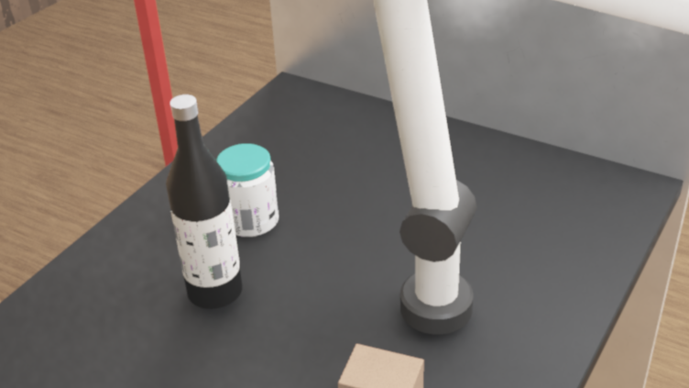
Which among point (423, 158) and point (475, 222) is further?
point (475, 222)

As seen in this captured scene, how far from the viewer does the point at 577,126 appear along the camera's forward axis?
4.846ft

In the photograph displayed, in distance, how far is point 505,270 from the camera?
4.229 ft

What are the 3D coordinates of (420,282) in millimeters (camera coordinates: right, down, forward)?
(95, 112, 1182)

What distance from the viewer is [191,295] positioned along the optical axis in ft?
4.108

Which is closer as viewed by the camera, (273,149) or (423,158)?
(423,158)

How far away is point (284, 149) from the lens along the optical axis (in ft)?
5.059

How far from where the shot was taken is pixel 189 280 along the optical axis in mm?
1232

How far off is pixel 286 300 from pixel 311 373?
13.6 cm

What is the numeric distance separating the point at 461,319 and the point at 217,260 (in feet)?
1.050

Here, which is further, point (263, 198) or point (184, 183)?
point (263, 198)

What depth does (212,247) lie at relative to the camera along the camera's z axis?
118.8cm

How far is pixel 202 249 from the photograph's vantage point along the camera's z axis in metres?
1.186

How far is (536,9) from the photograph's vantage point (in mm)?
1402

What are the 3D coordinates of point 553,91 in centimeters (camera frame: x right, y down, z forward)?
(32.6, -16.0, 146.4)

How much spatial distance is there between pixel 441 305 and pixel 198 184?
1.118 ft

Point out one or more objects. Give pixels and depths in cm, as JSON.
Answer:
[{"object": "bottle", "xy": [202, 214], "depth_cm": 115.3}, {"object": "box", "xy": [380, 387], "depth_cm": 105.4}, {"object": "jar", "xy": [250, 188], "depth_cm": 130.7}]

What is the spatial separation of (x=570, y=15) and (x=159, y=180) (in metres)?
0.678
